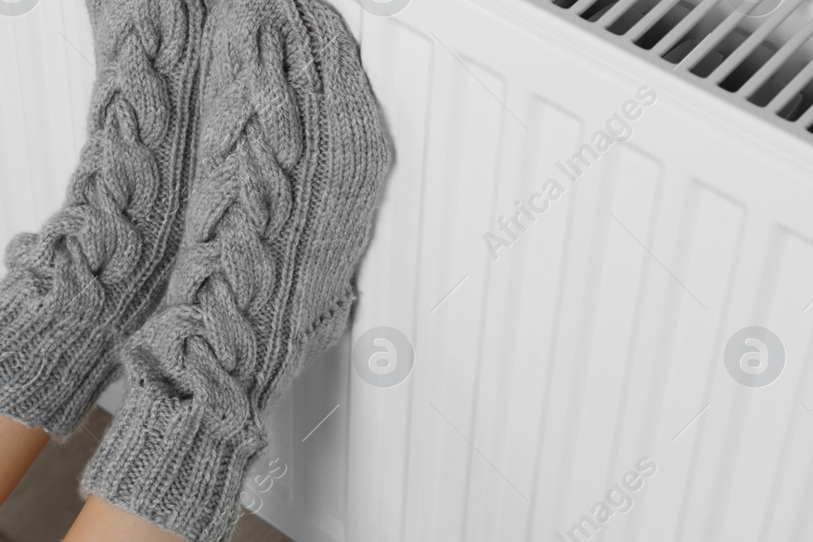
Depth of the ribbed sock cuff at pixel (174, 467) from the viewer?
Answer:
Approx. 1.146 metres
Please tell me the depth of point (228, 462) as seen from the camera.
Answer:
Approx. 1.163 metres
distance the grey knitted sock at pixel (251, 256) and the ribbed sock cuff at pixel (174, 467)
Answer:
Approx. 0.115 metres
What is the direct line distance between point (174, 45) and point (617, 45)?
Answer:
Approx. 0.274 metres
